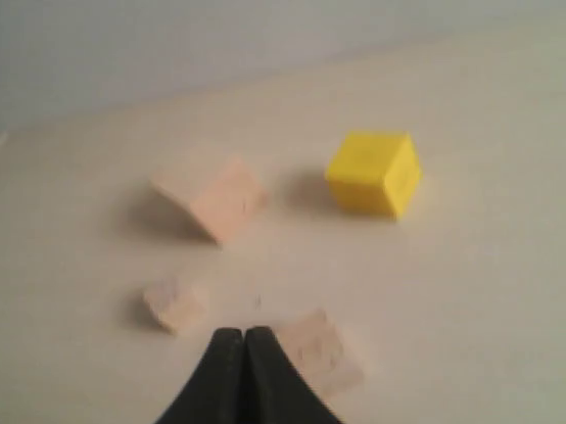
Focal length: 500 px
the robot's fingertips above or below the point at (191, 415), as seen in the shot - above
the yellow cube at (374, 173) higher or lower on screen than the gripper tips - higher
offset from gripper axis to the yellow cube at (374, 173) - right 12.8 cm and down 4.3 cm
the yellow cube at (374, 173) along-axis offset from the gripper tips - 34.8 cm
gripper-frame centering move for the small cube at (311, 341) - right 5.7 cm and down 14.6 cm
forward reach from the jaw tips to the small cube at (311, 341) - 23.1 cm
